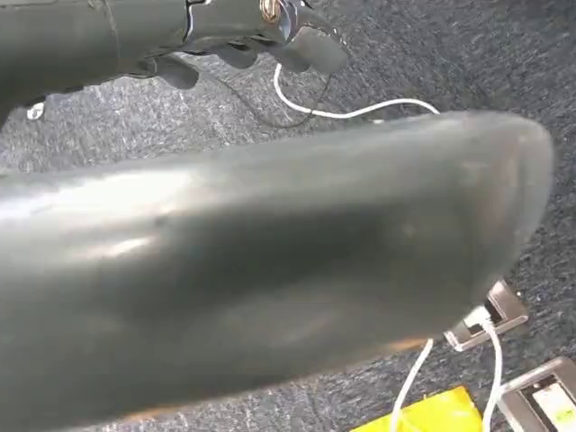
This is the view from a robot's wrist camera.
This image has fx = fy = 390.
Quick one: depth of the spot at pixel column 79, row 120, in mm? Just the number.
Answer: 939
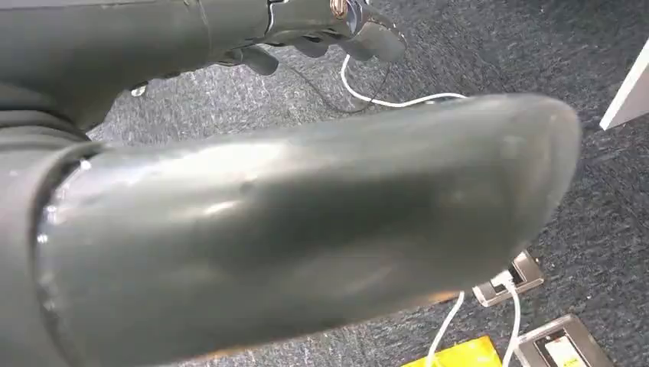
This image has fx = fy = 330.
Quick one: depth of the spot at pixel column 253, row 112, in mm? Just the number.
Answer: 881
